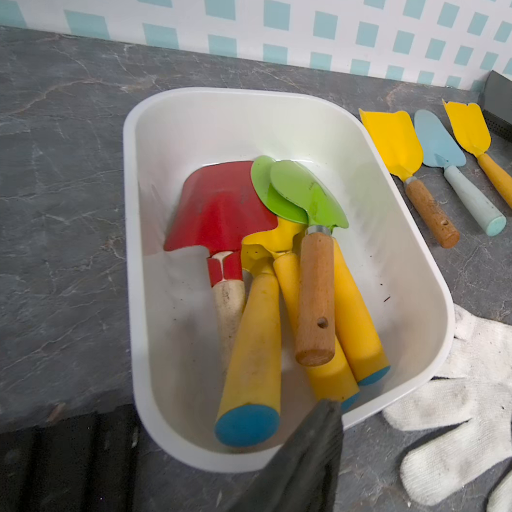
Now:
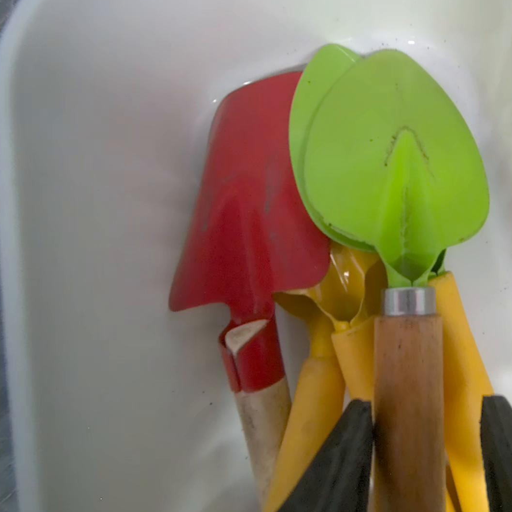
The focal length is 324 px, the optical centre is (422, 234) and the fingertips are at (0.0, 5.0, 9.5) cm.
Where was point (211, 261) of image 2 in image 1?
[200, 226]
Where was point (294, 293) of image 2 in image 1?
[252, 243]
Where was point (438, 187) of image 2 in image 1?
[328, 203]
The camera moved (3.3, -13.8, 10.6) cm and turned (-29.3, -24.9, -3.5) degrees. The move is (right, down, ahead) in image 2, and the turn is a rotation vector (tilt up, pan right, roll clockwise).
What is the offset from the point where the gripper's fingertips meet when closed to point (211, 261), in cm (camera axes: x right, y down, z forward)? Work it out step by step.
Match in image 1: (200, 226)
Lens distortion: small
With the camera's turn undone = (200, 226) rotated by (29.3, 24.9, 3.5) degrees = (358, 48)
Shift in y = 48 - 261 = -213 px
Pixels from centre = 48 - 234 = -186 px
Depth = (focal length × move down - pixels from centre × move ahead) / shift = (324 × (-13.8) - (-186) × 10.6) / (-213) = (-4471.2 - (-1971.6)) / (-213) = -2499.6 / (-213) = 11.7 cm
Right of the camera = (x - centre x) × depth / focal length = (211 - 422) × 11.7 / 324 = -7.6 cm
Down from the camera = (y - centre y) × depth / focal length = (261 - 234) × 11.7 / 324 = 1.0 cm
Offset = (right, down, depth) - fingertips = (-7.6, 1.0, 11.7) - (0.0, 5.0, 9.5) = (-7.6, -4.0, 2.2) cm
Between the fingers? no
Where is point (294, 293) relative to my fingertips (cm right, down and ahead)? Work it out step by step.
Match in image 1: (252, 243)
Lens distortion: small
With the camera's turn undone = (252, 243) rotated by (29.3, 24.9, 3.5) degrees = (403, 65)
Shift in y = 65 - 293 = -228 px
Pixels from centre = 65 - 234 = -169 px
Depth = (focal length × move down - pixels from centre × move ahead) / shift = (324 × (-13.8) - (-169) × 10.6) / (-228) = (-4471.2 - (-1791.4)) / (-228) = -2679.8 / (-228) = 11.8 cm
Right of the camera ≈ -4.7 cm
Down from the camera ≈ 2.0 cm
Offset = (right, down, depth) - fingertips = (-4.7, 2.0, 11.8) - (0.0, 5.0, 9.5) = (-4.7, -3.0, 2.3) cm
Between the fingers? no
